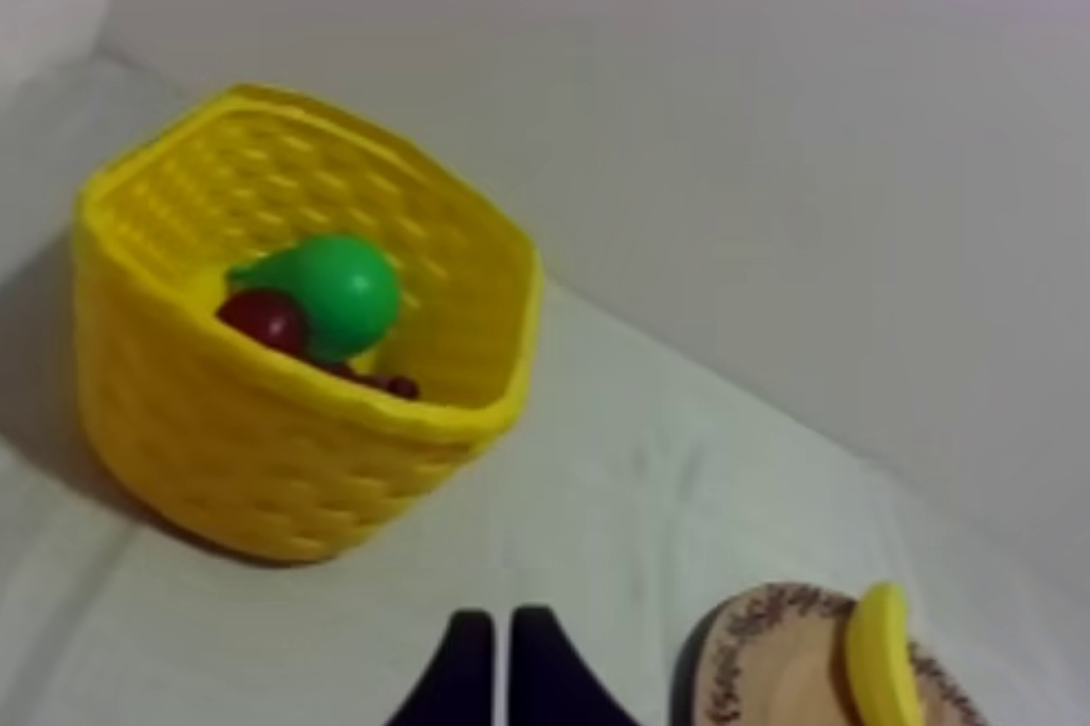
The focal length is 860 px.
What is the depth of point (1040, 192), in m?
0.576
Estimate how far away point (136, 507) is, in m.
0.333
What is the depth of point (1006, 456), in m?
0.704
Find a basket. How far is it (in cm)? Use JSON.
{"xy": [276, 456], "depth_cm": 28.7}
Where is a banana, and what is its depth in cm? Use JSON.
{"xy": [877, 662], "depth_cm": 43.8}
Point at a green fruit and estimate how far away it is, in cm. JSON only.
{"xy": [334, 274], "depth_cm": 41.5}
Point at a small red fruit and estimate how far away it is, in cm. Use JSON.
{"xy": [260, 311], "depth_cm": 37.7}
